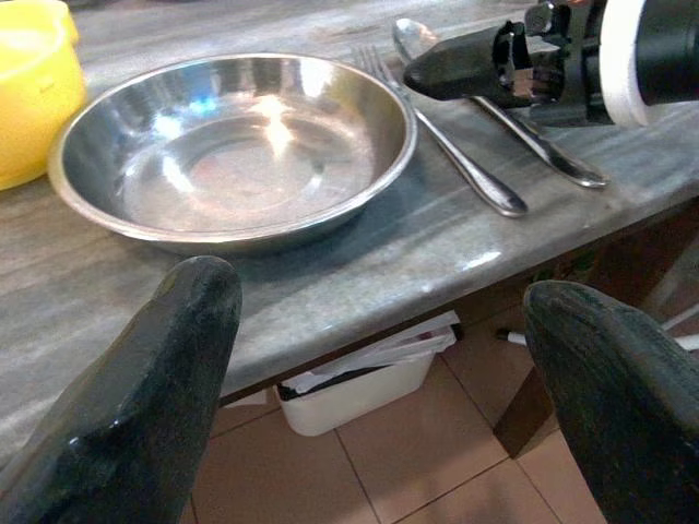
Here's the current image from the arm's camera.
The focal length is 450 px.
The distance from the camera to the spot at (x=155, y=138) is 23.9 cm.
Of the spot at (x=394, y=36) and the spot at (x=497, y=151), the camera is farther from the spot at (x=394, y=36).
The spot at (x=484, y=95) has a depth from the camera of 23.6 cm.
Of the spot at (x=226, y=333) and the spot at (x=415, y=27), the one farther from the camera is the spot at (x=415, y=27).
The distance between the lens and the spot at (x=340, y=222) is 18.7 cm.
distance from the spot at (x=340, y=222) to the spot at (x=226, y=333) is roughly 10.4 cm
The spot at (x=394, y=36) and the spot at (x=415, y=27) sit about 1.6 cm from each other.
